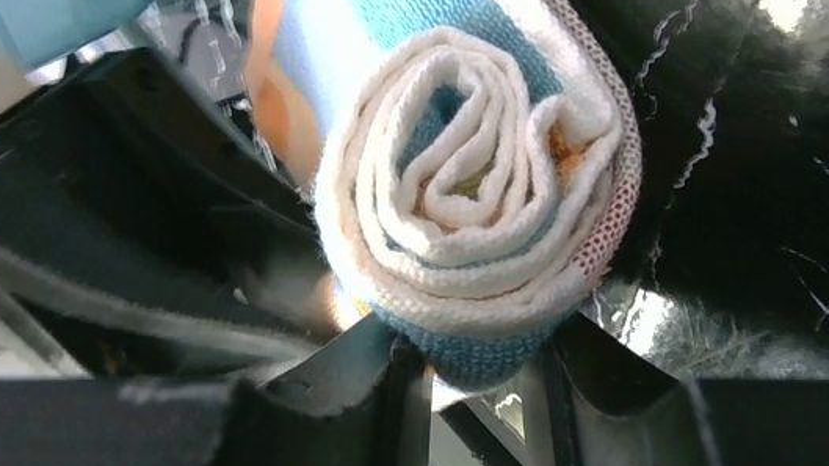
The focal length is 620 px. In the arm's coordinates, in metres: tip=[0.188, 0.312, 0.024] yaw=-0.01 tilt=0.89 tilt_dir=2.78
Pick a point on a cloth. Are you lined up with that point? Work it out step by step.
Cloth: pixel (475, 184)
Going straight down, the gripper lands at: (524, 243)
Offset right in the picture ≈ 0.025 m, after correcting for the viewing angle (in raw pixels, the point is left of the landing spot)
Offset up in the picture ≈ 0.046 m
Picture right, in the arm's axes = (cos(yaw), sin(yaw)) = (cos(-0.01), sin(-0.01)) = (1.000, -0.010)
Picture up, in the arm's axes = (-sin(yaw), cos(yaw)) = (0.010, 1.000)
Move = offset right × picture right + offset up × picture up = 0.025 × (1.000, -0.010) + 0.046 × (0.010, 1.000) = (0.025, 0.046) m
Goal = tip + move = (0.188, 0.312) + (0.025, 0.046) = (0.213, 0.358) m
Distance to move = √(0.025² + 0.046²) = 0.052 m
Lined up (within 0.02 m)? 0.052 ≥ 0.02, so no
